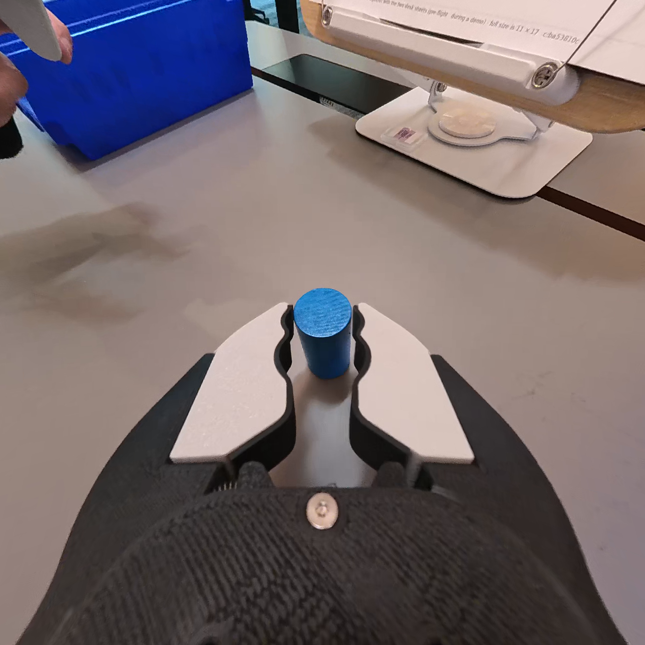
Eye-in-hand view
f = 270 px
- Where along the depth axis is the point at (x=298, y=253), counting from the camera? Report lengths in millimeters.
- I'd estimate 241 millimeters.
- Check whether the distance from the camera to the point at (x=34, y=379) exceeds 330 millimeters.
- no
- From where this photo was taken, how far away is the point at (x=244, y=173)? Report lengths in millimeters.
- 310 millimeters or so.
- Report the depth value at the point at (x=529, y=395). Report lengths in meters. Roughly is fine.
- It's roughly 0.17 meters from the lens.
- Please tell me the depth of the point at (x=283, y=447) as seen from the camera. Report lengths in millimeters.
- It's roughly 74 millimeters from the lens.
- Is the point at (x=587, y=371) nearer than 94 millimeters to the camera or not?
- no
